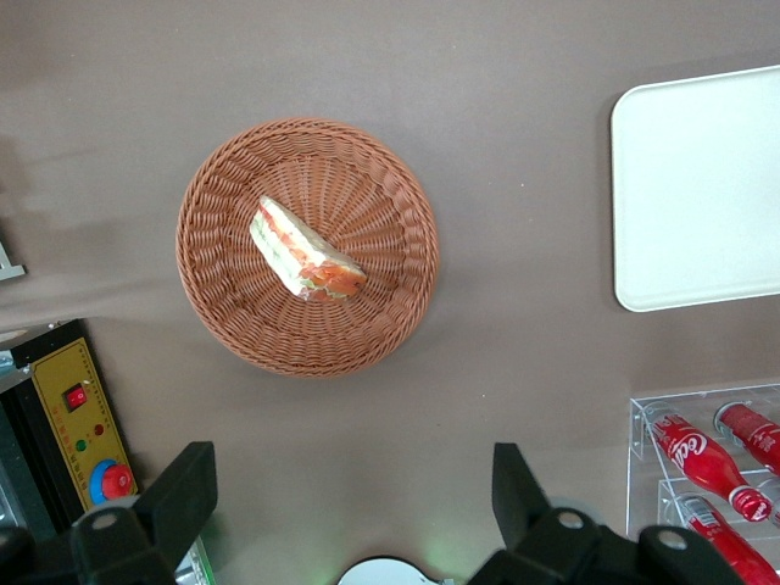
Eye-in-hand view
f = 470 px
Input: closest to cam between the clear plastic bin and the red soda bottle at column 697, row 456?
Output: The red soda bottle is closer.
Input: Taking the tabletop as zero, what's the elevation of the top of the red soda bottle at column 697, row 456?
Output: It reaches 6.8 inches.
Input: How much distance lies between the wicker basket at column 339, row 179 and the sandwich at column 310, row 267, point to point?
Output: 5.5 inches or so.
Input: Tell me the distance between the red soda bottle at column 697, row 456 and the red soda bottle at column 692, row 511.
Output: Looks like 3.1 inches.
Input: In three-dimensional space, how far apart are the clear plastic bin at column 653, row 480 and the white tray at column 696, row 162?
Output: About 16.8 inches.
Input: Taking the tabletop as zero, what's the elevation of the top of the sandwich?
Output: Its top is 5.2 inches up.
